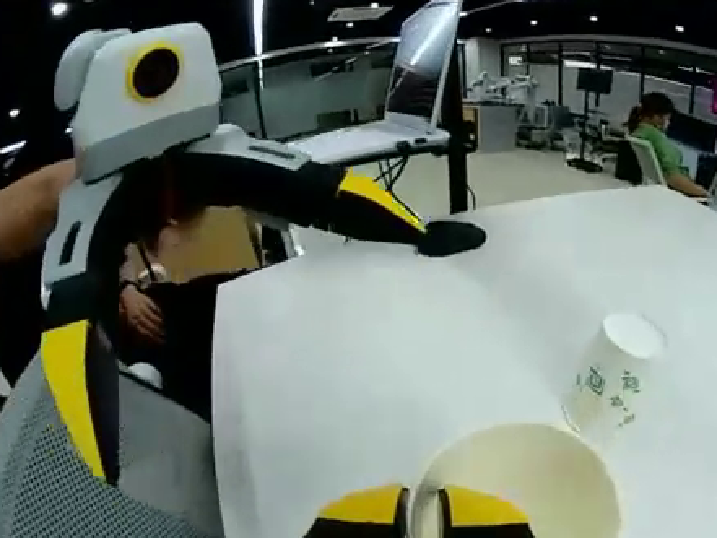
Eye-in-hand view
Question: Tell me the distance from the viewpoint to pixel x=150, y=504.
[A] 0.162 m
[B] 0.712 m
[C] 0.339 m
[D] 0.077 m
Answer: A

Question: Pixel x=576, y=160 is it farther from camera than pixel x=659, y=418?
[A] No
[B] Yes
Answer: B

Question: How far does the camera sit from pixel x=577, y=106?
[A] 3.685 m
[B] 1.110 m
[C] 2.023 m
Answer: A

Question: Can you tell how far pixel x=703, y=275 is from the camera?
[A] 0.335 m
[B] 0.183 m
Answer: A

